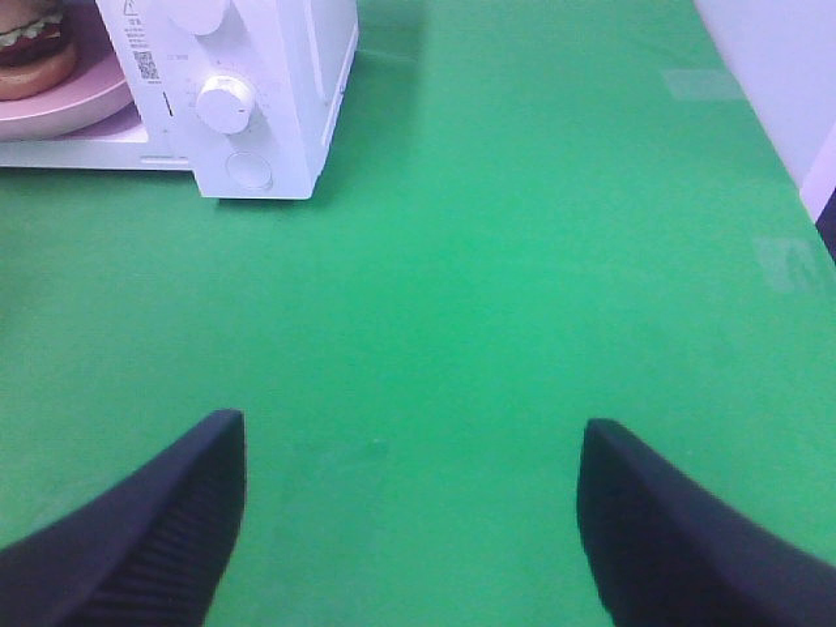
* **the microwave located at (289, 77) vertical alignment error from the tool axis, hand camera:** 1.9 inches up
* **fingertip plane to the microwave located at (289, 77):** 14.5 inches
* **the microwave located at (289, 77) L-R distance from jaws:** 3.2 inches left
